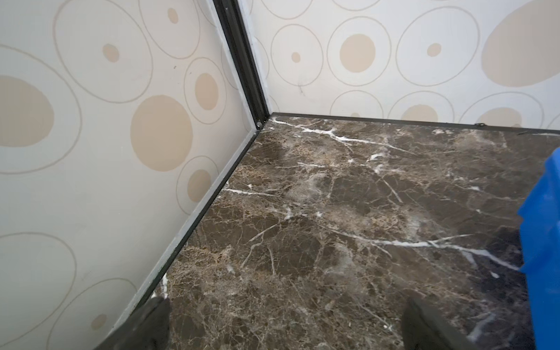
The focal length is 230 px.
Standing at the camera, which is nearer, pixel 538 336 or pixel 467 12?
pixel 538 336

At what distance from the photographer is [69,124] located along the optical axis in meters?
0.25

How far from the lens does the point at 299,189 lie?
0.35 meters

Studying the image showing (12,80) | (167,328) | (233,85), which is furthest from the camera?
(233,85)

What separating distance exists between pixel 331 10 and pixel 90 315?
521 mm

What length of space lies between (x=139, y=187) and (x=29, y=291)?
0.473 ft

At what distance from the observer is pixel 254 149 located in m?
0.44

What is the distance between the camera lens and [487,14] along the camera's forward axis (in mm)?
300

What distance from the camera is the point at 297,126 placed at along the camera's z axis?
1.511 feet

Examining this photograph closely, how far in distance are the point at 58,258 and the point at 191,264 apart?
14.0 centimetres

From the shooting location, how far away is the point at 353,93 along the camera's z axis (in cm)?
44.1

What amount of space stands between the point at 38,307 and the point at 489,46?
62.4cm

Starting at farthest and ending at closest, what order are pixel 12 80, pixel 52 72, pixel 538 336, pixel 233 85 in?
1. pixel 233 85
2. pixel 52 72
3. pixel 12 80
4. pixel 538 336

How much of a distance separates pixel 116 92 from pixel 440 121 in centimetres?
49.4

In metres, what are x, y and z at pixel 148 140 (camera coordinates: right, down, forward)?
(-0.185, -0.046, 0.336)

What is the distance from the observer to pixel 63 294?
0.27 metres

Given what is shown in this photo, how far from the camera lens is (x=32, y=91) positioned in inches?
8.93

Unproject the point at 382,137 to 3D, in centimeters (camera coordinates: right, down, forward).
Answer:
(17.0, -5.8, 38.7)

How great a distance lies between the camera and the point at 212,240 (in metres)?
0.33

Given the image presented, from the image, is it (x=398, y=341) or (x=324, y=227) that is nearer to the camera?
(x=398, y=341)

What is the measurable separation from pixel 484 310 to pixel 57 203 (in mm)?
438

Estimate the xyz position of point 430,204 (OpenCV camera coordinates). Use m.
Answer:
(0.190, 0.035, 0.291)

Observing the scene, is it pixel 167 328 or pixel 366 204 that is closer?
pixel 167 328
